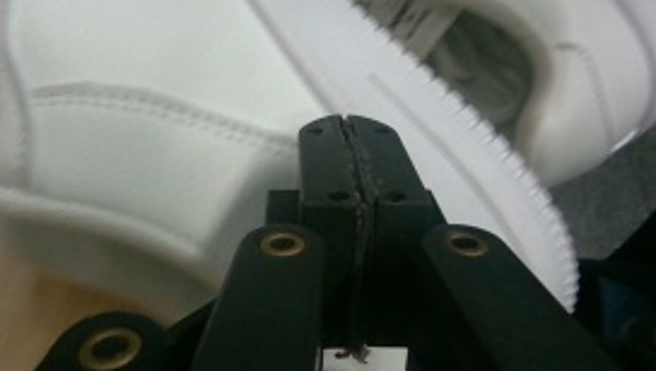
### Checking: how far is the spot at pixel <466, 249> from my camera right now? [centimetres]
7.6 centimetres

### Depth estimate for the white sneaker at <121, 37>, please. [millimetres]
113 millimetres

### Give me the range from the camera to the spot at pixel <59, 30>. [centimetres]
10.9 centimetres

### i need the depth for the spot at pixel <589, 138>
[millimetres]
184 millimetres

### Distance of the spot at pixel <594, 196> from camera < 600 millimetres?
no

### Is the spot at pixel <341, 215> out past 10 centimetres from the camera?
no

